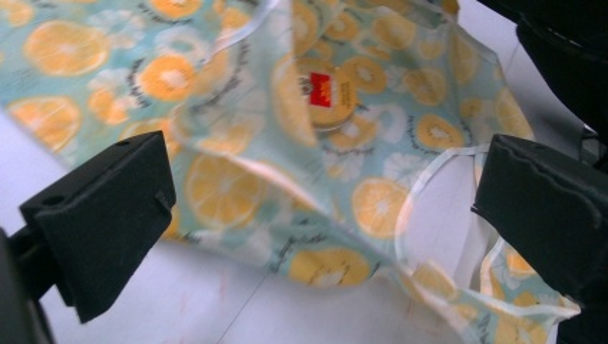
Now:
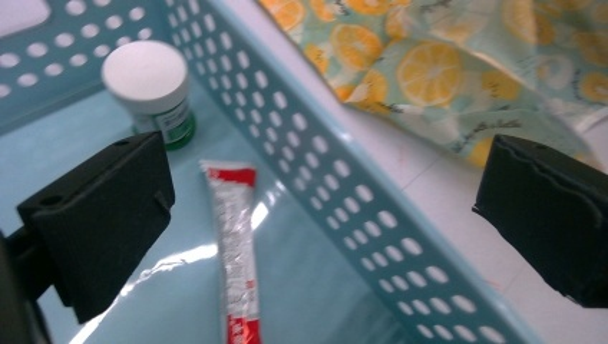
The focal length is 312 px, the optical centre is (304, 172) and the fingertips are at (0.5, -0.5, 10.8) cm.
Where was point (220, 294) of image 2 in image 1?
out of view
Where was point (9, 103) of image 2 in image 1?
out of view
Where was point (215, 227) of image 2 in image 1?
out of view
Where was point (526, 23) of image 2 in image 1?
[300, 123]
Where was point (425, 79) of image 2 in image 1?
[217, 195]
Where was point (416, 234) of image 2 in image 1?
out of view
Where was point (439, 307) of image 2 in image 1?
out of view
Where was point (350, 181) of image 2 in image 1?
out of view
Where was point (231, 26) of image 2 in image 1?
out of view
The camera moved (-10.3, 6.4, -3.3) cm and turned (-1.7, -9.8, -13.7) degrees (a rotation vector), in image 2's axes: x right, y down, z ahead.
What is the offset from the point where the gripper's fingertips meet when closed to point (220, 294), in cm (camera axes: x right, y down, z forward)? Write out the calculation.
Match in image 1: out of view, so can't triangulate
Depth: about 16.4 cm
Right of the camera = (x - centre x) * depth / focal length = (220 - 304) * 16.4 / 312 = -4.4 cm
Down from the camera = (y - centre y) * depth / focal length = (294 - 172) * 16.4 / 312 = 6.4 cm
Offset = (right, down, depth) - fingertips = (-4.4, 6.4, 16.4) - (0.5, -0.5, 10.8) = (-4.9, 6.9, 5.6) cm
Between the fingers? no
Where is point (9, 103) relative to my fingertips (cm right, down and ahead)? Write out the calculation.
Match in image 1: out of view, so can't triangulate
Depth: about 18.7 cm
Right of the camera = (x - centre x) * depth / focal length = (9 - 304) * 18.7 / 312 = -17.7 cm
Down from the camera = (y - centre y) * depth / focal length = (103 - 172) * 18.7 / 312 = -4.1 cm
Offset = (right, down, depth) - fingertips = (-17.7, -4.1, 18.7) - (0.5, -0.5, 10.8) = (-18.2, -3.6, 7.9) cm
Between the fingers? no
